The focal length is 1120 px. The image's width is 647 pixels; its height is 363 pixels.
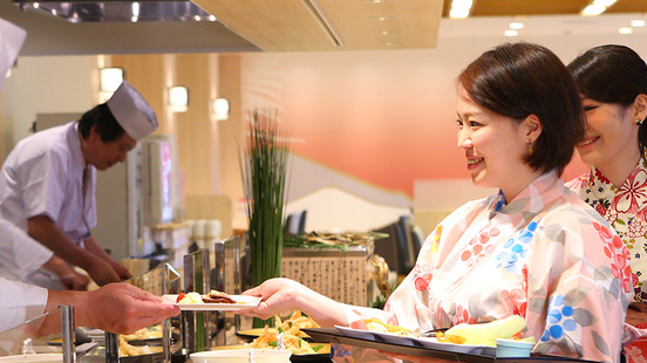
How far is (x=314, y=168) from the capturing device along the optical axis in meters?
12.9

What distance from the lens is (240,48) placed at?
531cm

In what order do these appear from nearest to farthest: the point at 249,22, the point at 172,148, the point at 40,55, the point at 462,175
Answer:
the point at 249,22
the point at 40,55
the point at 172,148
the point at 462,175

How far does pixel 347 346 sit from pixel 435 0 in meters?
1.85

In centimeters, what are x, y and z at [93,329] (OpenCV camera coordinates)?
(-44, 28, 208)

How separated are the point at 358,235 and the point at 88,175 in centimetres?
130

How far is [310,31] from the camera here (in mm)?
4141

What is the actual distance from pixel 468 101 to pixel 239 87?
424 inches

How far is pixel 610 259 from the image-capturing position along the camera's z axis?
1866mm

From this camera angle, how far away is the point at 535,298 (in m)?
1.82

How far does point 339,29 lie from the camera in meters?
4.21

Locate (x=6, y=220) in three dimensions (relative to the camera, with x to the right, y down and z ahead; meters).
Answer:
(-1.22, 0.15, 4.19)

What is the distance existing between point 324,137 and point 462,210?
10856mm

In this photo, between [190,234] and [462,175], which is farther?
[462,175]

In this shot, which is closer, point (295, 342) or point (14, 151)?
point (295, 342)

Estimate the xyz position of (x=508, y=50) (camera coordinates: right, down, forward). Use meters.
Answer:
(0.31, -0.22, 1.95)

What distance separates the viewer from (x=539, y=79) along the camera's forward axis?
6.26 ft

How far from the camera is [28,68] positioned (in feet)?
21.6

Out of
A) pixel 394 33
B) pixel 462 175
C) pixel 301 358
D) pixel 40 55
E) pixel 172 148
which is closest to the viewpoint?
pixel 301 358

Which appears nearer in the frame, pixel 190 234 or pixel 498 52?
pixel 498 52

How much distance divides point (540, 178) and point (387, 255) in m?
5.89

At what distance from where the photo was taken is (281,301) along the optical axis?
209cm

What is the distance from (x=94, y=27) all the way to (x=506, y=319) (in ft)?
13.3
